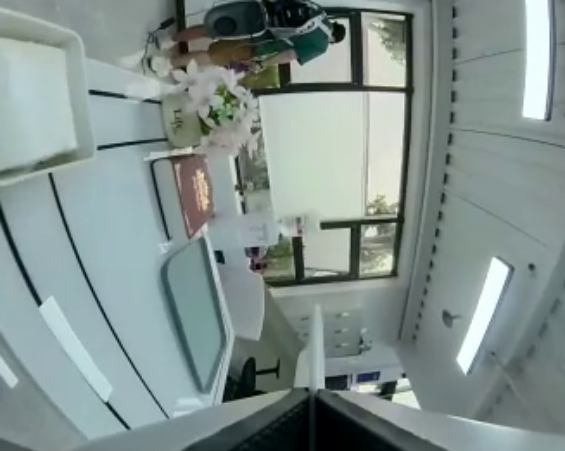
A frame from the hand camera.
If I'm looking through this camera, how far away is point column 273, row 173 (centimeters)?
approx. 335.3 cm
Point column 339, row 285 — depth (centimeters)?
approx. 374.7 cm
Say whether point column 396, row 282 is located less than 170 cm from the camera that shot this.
no
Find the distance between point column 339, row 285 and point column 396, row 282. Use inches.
approx. 35.1 in
